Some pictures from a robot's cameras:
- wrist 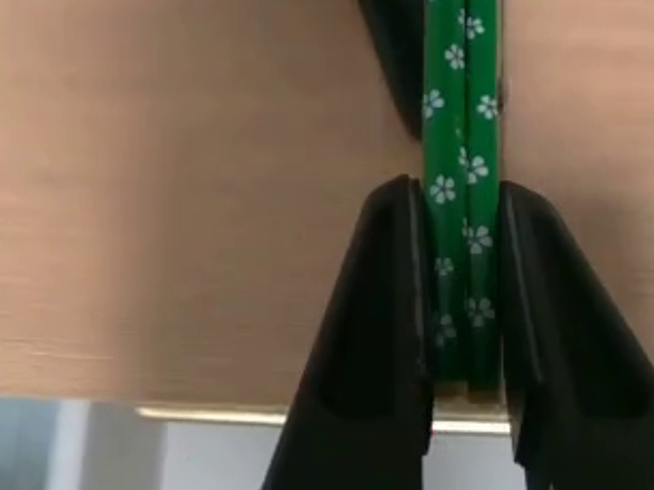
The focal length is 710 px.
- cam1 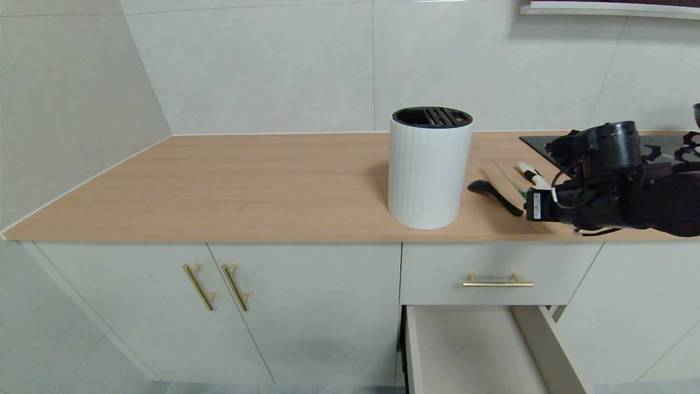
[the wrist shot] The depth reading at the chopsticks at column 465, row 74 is 13.3 centimeters.
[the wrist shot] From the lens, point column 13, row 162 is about 14.5 centimeters away.
